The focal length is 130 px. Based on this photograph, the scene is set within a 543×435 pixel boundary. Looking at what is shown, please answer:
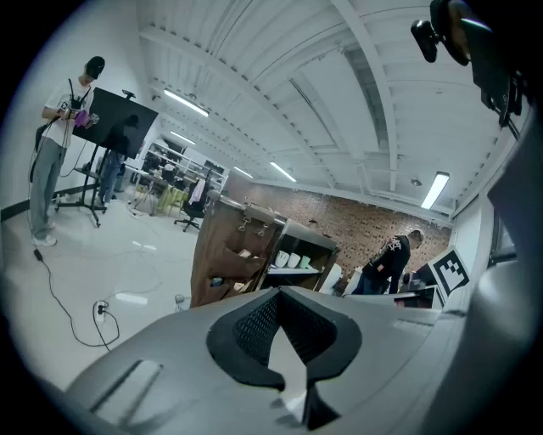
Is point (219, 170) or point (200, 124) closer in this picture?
point (200, 124)

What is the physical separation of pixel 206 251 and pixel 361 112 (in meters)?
1.931

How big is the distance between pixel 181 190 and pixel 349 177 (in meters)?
4.168

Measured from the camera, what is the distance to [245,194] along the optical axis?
4984 millimetres

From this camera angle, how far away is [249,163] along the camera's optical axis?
477.7 cm

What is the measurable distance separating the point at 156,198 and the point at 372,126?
4.480m

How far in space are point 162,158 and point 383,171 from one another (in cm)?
643.4

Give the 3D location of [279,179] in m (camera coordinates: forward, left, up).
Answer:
(4.801, -0.267, 1.498)

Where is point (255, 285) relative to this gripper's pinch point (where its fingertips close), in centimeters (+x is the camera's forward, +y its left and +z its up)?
(51.9, 9.7, -29.7)

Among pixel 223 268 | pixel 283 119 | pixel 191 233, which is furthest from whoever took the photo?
pixel 191 233

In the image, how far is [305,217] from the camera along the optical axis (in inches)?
153.94

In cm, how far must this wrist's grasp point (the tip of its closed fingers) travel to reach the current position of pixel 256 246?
49.1

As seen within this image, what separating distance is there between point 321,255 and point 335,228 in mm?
2493

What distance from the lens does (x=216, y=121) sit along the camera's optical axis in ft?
9.147

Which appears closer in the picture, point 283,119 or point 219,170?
point 283,119

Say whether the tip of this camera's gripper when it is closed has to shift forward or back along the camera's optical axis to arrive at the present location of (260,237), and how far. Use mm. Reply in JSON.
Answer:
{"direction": "forward", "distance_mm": 470}

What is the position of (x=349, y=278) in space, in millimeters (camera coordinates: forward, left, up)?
(2720, -1884, -1471)

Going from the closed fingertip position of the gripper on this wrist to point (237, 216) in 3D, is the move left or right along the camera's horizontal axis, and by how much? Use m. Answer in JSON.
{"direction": "left", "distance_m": 0.143}

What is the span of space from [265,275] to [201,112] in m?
3.332

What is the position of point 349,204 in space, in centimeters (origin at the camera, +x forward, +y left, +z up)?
(325.5, -216.0, 39.9)

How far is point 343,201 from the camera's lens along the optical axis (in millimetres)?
3384

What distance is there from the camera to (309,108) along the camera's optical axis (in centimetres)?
161.3

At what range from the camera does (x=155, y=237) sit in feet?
5.075

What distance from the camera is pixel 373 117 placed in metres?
1.106

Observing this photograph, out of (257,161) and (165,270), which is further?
(257,161)

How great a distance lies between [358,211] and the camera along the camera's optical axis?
10.050ft

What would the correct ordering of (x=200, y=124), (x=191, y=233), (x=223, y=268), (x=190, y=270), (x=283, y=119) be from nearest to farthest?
(x=223, y=268)
(x=190, y=270)
(x=283, y=119)
(x=191, y=233)
(x=200, y=124)
